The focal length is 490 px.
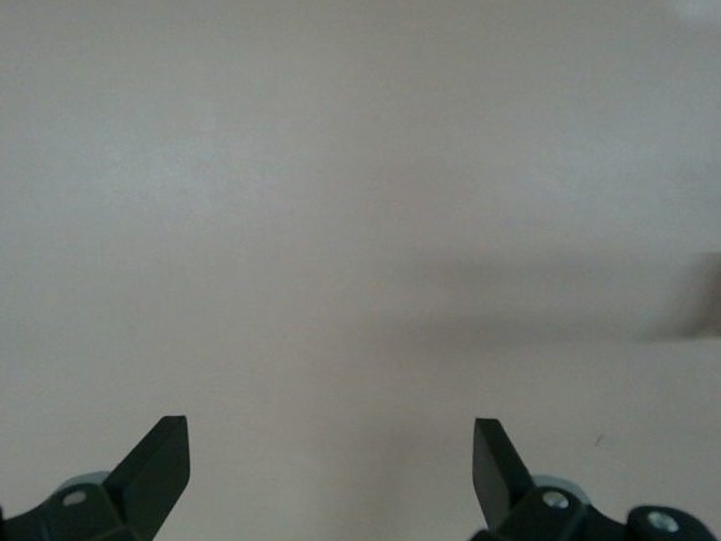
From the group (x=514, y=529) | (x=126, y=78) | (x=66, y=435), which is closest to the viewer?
(x=514, y=529)

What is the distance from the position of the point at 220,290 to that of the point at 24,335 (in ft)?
0.851

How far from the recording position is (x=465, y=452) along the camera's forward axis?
0.675 m

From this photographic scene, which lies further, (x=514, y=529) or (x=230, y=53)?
(x=230, y=53)

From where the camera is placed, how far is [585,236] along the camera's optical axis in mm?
646

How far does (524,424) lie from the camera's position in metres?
0.674

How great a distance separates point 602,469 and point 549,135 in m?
0.475

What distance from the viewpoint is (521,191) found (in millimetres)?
634

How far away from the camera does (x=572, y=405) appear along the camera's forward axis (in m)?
0.675

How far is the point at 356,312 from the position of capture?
642 mm

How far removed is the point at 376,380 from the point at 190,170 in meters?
0.365

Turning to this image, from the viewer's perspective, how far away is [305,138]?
24.03 inches

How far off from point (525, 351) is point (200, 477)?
0.475 metres

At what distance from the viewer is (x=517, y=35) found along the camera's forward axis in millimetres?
608

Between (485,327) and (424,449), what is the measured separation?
0.618ft

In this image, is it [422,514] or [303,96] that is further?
[422,514]

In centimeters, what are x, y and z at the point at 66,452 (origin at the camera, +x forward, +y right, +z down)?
(64.4, -39.2, 24.3)

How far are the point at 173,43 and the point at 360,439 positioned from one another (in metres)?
0.565

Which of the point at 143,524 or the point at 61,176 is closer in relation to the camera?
the point at 143,524

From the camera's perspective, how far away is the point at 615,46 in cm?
61.7

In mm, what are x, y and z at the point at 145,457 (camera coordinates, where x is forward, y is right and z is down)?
(126, -56, 49)

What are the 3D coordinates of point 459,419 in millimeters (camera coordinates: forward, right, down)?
(668, 136, 205)

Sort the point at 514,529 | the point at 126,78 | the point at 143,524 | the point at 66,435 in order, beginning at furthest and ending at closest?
1. the point at 66,435
2. the point at 126,78
3. the point at 143,524
4. the point at 514,529
